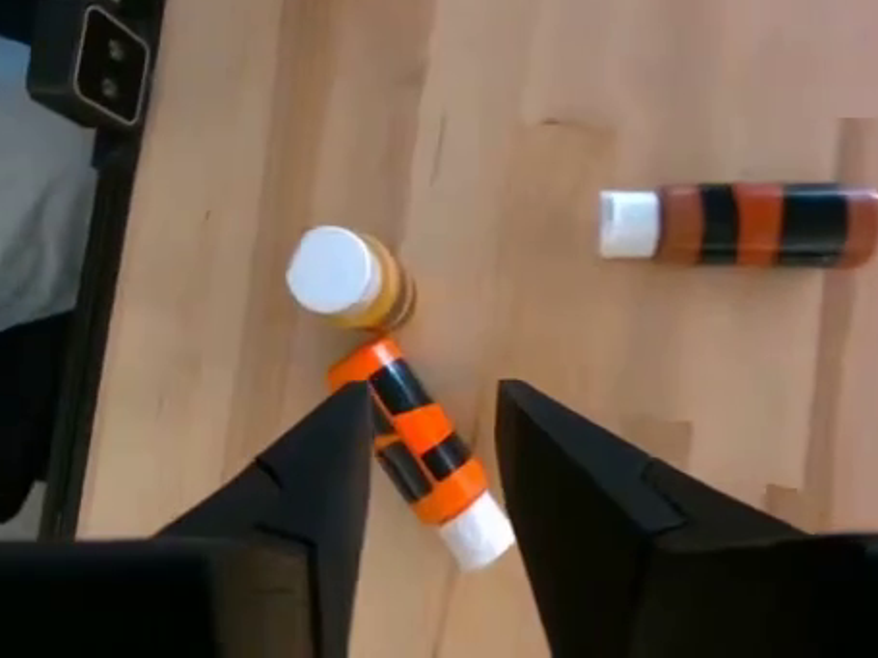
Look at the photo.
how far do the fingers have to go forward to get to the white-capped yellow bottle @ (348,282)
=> 86 mm
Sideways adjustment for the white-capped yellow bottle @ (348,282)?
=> left by 22 mm
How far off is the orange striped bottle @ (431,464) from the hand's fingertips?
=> 145 mm
